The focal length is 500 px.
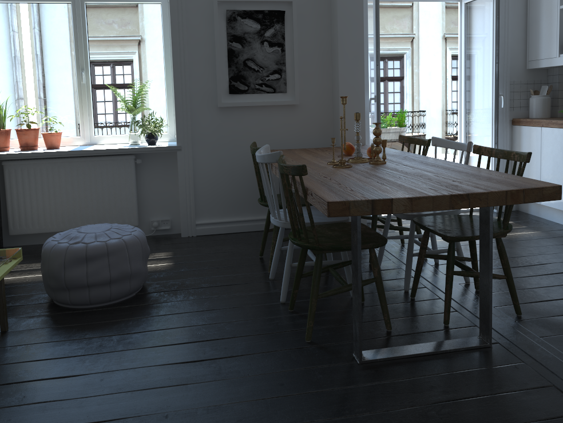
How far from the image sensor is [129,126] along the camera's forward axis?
4.31 metres

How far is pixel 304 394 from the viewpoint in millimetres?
1995

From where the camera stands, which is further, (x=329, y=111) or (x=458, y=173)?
(x=329, y=111)

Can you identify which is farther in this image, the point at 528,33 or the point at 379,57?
the point at 528,33

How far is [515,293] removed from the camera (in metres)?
2.57

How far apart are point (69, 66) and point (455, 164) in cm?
335

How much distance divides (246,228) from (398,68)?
10063 mm

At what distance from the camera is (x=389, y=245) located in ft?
12.6

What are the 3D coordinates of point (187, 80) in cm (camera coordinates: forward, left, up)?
(402, 76, 106)

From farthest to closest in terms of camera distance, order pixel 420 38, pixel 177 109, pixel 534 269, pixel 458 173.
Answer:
pixel 420 38
pixel 177 109
pixel 534 269
pixel 458 173

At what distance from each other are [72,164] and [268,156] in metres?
2.08

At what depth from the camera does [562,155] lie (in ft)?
13.4

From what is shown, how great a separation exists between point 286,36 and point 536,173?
2.49 m

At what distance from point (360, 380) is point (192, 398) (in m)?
0.65

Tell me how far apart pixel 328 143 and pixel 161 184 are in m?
1.47

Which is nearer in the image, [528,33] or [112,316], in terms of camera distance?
[112,316]

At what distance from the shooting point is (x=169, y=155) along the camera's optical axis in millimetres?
4248

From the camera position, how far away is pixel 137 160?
13.6ft

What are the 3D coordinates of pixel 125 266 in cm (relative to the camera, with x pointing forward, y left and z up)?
(289, 88, -30)

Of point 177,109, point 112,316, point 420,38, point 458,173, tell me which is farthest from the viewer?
point 420,38

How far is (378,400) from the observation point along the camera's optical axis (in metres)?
1.94

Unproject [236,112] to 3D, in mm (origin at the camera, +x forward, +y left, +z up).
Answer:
(4164, 382, 826)

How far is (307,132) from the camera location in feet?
14.1
